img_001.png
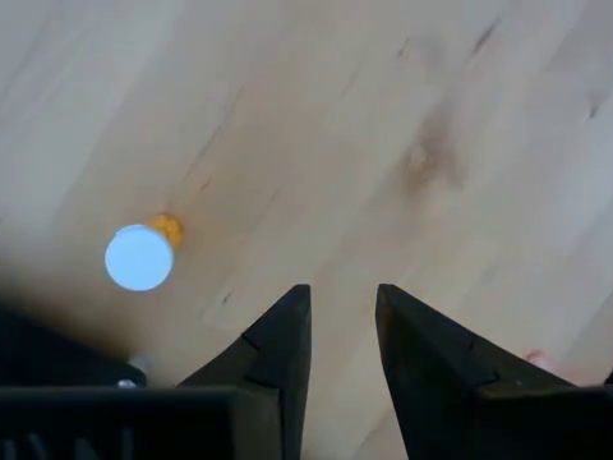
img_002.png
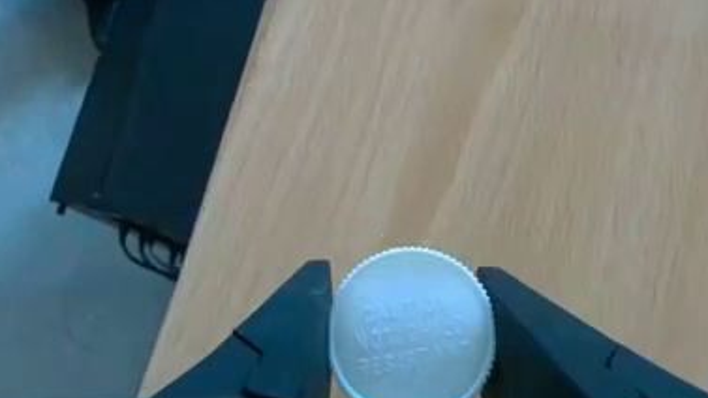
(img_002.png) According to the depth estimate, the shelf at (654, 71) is 17 centimetres from the camera.
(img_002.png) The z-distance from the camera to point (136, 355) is 104 centimetres.
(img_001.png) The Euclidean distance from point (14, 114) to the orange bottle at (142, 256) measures 11 centimetres.
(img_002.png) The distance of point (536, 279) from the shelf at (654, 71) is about 7 centimetres.
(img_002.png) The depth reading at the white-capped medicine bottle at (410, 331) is 9 centimetres.
